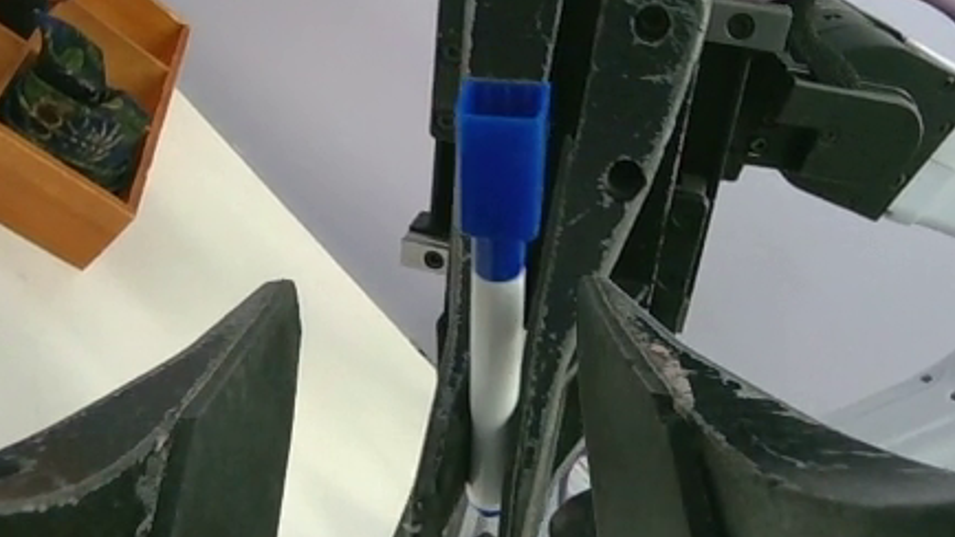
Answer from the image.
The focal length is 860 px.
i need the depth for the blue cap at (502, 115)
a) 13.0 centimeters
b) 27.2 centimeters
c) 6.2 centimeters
a)
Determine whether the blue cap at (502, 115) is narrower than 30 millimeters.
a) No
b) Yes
b)
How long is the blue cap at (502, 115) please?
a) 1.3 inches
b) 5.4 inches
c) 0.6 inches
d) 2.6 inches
a)
